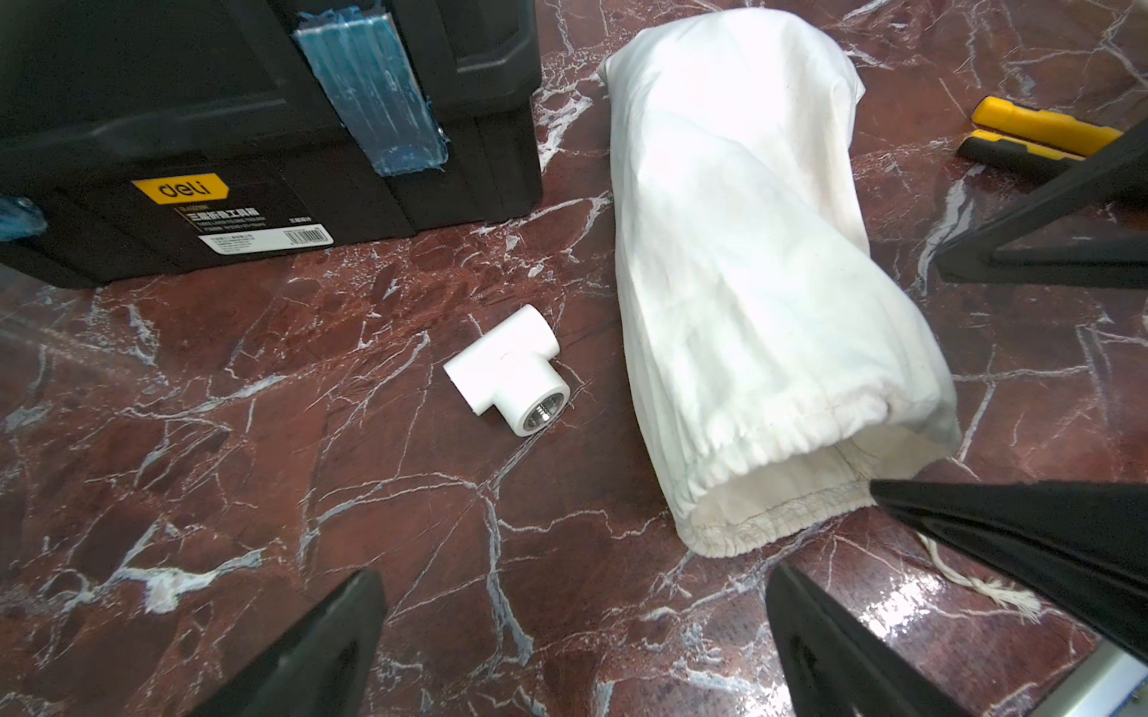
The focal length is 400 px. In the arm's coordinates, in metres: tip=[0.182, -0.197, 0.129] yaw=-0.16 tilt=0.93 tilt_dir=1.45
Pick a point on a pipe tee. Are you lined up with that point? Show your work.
Pipe tee: pixel (506, 372)
Spot straight below the gripper: (587, 576)
Offset right in the picture ~ -0.041 m
Offset up in the picture ~ 0.094 m
Picture right, in the arm's axes = (cos(yaw), sin(yaw)) = (cos(-0.16), sin(-0.16)) = (0.987, -0.159)
Picture up, in the arm's axes = (-sin(yaw), cos(yaw)) = (0.159, 0.987)
Move = offset right * picture right + offset up * picture up = -0.041 * (0.987, -0.159) + 0.094 * (0.159, 0.987) = (-0.026, 0.099) m
New position = tip + move = (0.182, -0.197) + (-0.026, 0.099) = (0.156, -0.098) m
Distance to move = sqrt((-0.026)**2 + 0.099**2) = 0.102 m
Lined up (within 0.02 m)? 0.102 >= 0.02, so no
